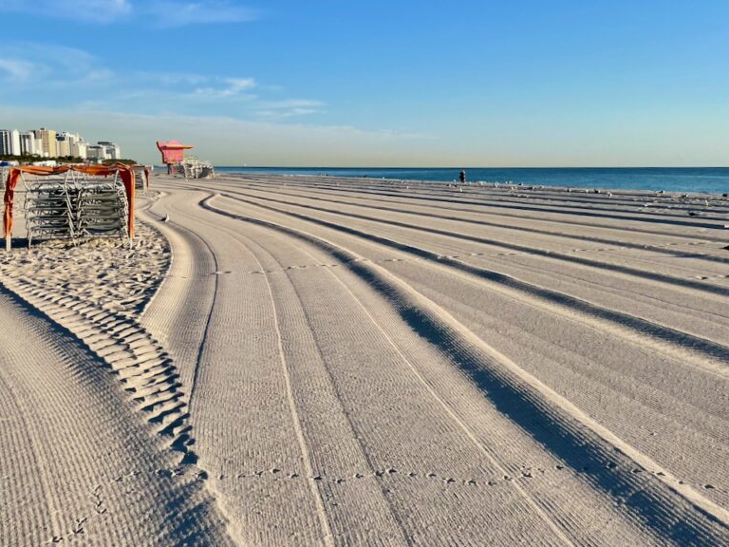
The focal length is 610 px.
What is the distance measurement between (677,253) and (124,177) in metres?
10.4

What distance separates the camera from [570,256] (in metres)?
10.2

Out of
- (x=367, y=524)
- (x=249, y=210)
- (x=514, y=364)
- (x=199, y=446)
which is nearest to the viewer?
(x=367, y=524)

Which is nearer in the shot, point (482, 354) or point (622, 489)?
point (622, 489)

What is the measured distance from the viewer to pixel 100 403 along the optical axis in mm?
4126

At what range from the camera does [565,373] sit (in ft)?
15.1

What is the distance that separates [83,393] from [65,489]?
1.34 metres

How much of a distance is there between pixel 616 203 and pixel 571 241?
1234 cm

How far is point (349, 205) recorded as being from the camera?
74.6ft

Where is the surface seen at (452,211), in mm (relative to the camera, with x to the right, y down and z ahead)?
(2923, -2066, 20222)

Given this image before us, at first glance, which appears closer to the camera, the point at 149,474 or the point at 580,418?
the point at 149,474

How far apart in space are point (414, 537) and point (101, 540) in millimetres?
1347

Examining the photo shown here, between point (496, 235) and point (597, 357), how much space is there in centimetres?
850

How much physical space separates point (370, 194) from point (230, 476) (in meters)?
28.0

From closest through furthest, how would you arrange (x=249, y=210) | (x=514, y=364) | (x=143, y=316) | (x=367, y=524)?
(x=367, y=524)
(x=514, y=364)
(x=143, y=316)
(x=249, y=210)

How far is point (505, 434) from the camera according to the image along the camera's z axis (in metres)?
3.62

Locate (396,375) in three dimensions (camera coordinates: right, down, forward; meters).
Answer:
(0.24, 0.77, 4.59)

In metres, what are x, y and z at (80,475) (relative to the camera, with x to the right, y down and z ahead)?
(-1.46, 1.04, 3.19)

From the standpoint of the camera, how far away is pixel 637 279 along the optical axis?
815 cm

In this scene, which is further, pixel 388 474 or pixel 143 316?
pixel 143 316

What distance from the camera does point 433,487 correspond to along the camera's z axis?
3017 mm

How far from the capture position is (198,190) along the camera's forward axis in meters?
32.9

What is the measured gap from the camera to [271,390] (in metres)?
4.29
